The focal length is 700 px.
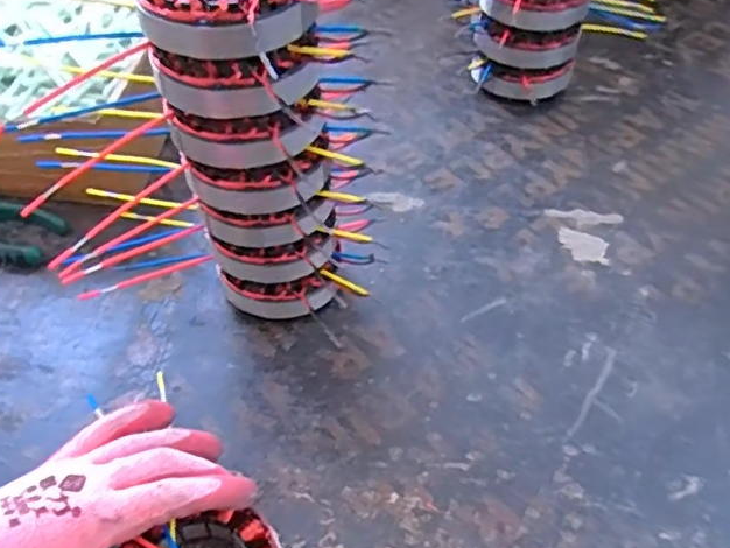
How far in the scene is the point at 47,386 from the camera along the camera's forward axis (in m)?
0.440

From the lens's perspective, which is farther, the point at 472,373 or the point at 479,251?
the point at 479,251

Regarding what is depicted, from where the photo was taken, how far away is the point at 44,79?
59.3 centimetres

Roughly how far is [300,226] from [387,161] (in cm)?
20.0

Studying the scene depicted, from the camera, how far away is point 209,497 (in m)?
0.337

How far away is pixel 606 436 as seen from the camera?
0.423 meters

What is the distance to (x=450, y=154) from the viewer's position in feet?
1.989

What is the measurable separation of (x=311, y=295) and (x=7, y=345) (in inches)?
8.35

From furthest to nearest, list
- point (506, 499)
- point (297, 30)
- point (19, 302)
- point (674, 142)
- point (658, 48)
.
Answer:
point (658, 48) → point (674, 142) → point (19, 302) → point (506, 499) → point (297, 30)

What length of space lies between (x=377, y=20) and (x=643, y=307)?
0.441 m

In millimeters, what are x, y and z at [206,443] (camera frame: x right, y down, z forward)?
(-88, 95, 376)

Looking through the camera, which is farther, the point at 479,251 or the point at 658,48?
the point at 658,48

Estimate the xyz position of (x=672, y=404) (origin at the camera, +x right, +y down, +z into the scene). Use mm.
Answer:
(187, 81, 437)

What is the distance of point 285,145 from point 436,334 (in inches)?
6.98

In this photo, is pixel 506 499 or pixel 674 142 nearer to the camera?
pixel 506 499

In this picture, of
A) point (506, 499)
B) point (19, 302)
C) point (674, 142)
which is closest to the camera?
point (506, 499)

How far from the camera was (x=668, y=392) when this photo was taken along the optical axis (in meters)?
0.443

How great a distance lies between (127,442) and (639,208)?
415mm

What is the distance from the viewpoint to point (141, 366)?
452 millimetres

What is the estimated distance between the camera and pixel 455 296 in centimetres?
49.8

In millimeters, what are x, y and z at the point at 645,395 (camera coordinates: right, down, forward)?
(173, 77, 441)

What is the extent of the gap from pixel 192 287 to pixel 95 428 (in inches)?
6.08

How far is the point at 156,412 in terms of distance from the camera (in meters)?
0.383
